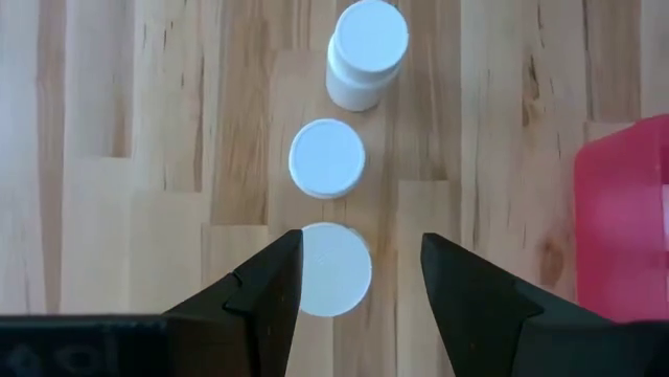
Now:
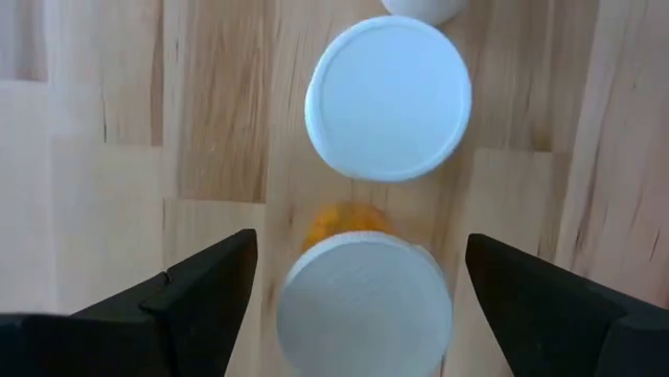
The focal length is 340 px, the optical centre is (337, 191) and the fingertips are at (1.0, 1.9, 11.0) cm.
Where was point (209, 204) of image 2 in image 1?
[231, 228]
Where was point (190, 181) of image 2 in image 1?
[219, 213]
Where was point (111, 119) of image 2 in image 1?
[169, 177]
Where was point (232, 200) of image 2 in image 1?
[246, 224]
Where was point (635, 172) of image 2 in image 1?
[502, 190]
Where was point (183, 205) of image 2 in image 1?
[214, 229]
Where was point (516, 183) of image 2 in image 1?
[428, 201]
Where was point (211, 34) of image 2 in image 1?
[231, 121]
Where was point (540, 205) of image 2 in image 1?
[446, 214]
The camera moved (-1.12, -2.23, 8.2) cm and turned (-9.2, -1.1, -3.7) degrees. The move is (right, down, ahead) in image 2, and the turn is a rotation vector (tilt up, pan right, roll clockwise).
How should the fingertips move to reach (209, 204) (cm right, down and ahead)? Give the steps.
Same point in image 1: (231, 228)
Lens distortion: small
Without the rotation = (231, 228) rotated by (9.2, 1.1, 3.7) degrees = (238, 167)
Parallax in y = 167 − 204 = -37 px
Pixels from centre = 167 − 191 = -24 px
Depth = (focal length × move down − pixels from centre × move ahead) / parallax = (340 × (-2.23) − (-24) × 8.2) / (-37) = (-758.2 − (-196.8)) / (-37) = -561.4 / (-37) = 15.2 cm
Right of the camera = (x − centre x) × depth / focal length = (209 − 337) × 15.2 / 340 = -5.7 cm
Down from the camera = (y − centre y) × depth / focal length = (204 − 191) × 15.2 / 340 = 0.6 cm
Offset = (right, down, depth) − fingertips = (-5.7, 0.6, 15.2) − (1.0, 1.9, 11.0) = (-6.7, -1.3, 4.2) cm
If I closed now, would that point be between the fingertips? no
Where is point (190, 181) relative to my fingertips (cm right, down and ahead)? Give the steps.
Same point in image 1: (219, 213)
Lens distortion: small
Without the rotation = (219, 213) rotated by (9.2, 1.1, 3.7) degrees = (226, 151)
Parallax in x = 226 − 190 = 36 px
Pixels from centre = 226 − 337 = -111 px
Depth = (focal length × move right − pixels from centre × move ahead) / parallax = (340 × (-1.12) − (-111) × 8.2) / 36 = (-380.8 − (-910.2)) / 36 = 529.4 / 36 = 14.7 cm
Right of the camera = (x − centre x) × depth / focal length = (190 − 337) × 14.7 / 340 = -6.4 cm
Down from the camera = (y − centre y) × depth / focal length = (181 − 191) × 14.7 / 340 = -0.4 cm
Offset = (right, down, depth) − fingertips = (-6.4, -0.4, 14.7) − (1.0, 1.9, 11.0) = (-7.4, -2.3, 3.7) cm
If I closed now, would that point be between the fingertips? no
